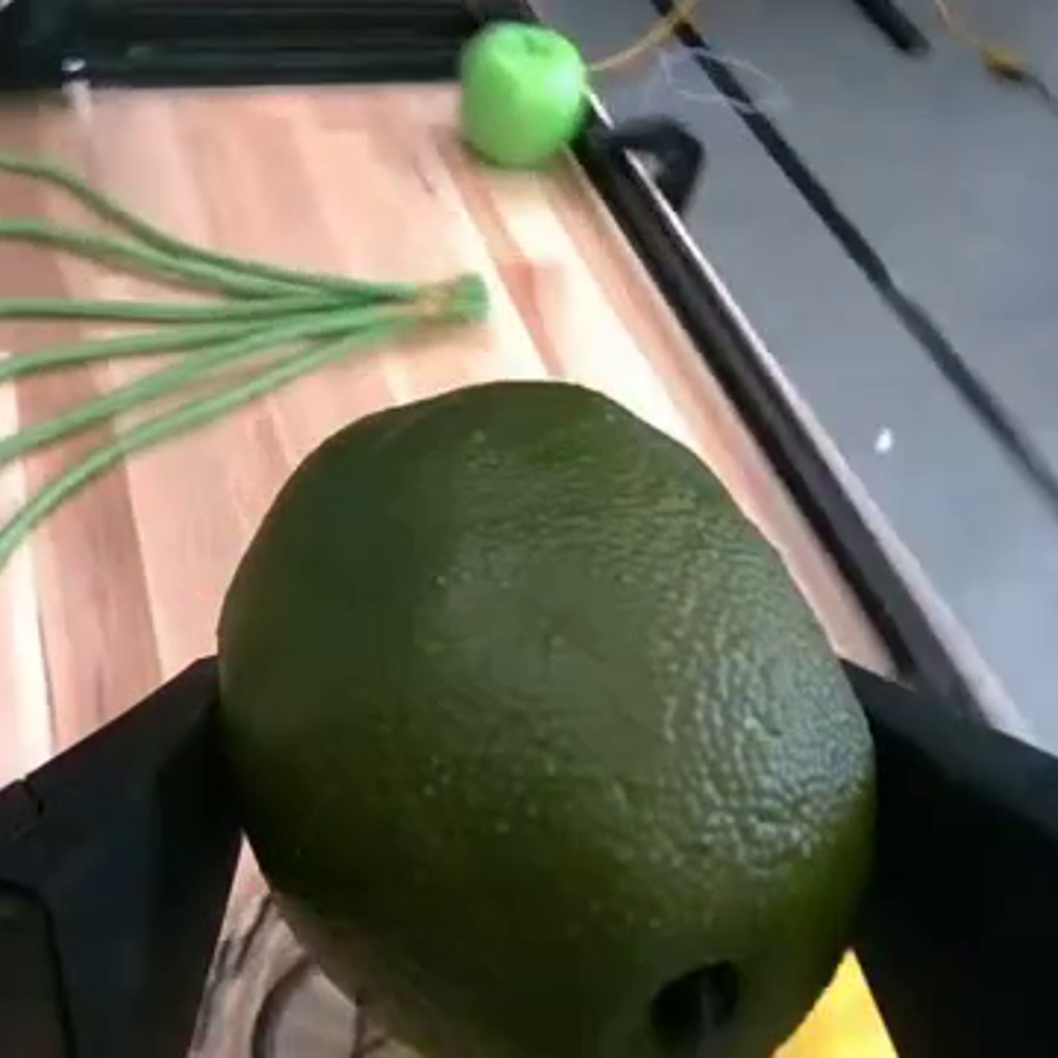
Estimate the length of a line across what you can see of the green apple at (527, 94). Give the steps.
Actual size ≈ 7.8 cm
Edge pixels: (459, 94), (586, 94)
Size in the image = 586 − 459 = 127 px
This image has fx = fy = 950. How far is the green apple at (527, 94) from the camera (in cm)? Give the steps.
Depth = focal length × actual size / size in the image = 950 × 7.8 / 127 = 58.3 cm
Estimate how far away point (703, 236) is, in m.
2.088
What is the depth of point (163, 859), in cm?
7.7
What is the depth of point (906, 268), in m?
2.161
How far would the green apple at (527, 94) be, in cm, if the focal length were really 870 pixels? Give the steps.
Depth = focal length × actual size / size in the image = 870 × 7.8 / 127 = 53.4 cm
